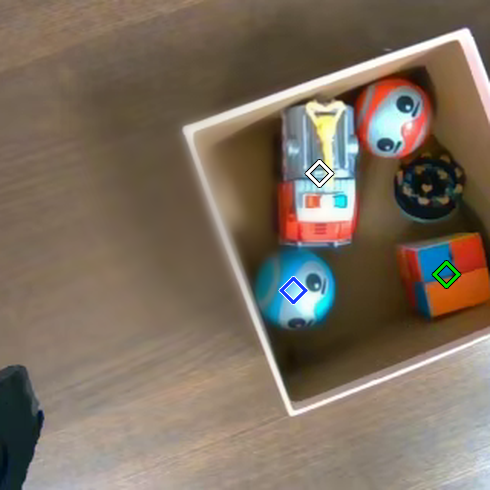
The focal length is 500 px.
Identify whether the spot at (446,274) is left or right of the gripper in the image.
Right.
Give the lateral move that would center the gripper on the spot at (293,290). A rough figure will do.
Right 1 centimeter.
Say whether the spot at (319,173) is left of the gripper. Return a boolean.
False
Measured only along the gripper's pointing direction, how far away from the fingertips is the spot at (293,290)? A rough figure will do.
21 centimeters.
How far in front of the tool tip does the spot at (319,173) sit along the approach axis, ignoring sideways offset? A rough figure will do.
24 centimeters.
